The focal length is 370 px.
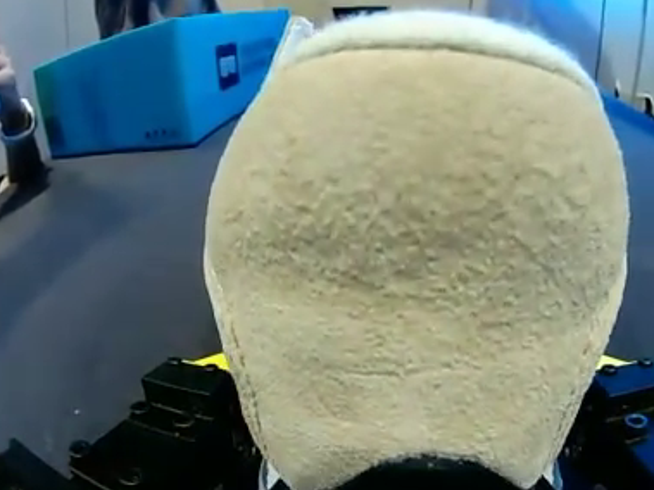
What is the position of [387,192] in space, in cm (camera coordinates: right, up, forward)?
(0.7, 0.6, 4.3)

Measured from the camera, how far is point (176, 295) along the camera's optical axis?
182 millimetres

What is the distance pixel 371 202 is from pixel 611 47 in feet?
7.663

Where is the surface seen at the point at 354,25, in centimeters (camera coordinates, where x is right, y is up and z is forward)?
(0.2, 2.9, 4.3)

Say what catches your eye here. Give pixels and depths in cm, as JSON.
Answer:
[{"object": "beige shoe", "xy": [416, 216], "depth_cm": 4.3}]

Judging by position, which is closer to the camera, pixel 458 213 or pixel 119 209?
pixel 458 213

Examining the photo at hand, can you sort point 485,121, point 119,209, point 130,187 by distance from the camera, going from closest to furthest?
point 485,121, point 119,209, point 130,187

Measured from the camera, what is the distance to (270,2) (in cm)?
220.8

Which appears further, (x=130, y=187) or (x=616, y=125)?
(x=616, y=125)

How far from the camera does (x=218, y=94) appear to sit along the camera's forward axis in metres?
0.405

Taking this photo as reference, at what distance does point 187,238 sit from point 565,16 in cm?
221.3

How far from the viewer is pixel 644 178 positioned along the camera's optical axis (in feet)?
0.759

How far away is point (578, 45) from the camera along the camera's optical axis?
1.468m

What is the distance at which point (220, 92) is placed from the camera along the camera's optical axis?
1.346ft

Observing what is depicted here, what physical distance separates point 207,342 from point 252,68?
1.461ft

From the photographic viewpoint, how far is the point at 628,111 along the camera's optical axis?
0.411m

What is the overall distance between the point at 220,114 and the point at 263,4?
2424 mm

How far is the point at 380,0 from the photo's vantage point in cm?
192.0
